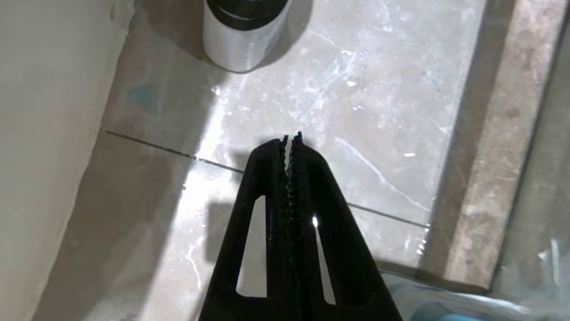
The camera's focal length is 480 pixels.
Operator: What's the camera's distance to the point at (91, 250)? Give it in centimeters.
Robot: Estimated at 39.6 centimeters.
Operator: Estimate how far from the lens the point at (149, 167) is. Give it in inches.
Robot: Roughly 16.1 inches.
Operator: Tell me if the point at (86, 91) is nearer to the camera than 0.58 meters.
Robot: yep
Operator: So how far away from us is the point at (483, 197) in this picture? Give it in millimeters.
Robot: It's 417 millimeters away.
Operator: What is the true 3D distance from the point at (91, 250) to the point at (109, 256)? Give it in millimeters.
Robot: The distance is about 17 millimeters.
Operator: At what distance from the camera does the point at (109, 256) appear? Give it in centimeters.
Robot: 39.8 centimeters or so.
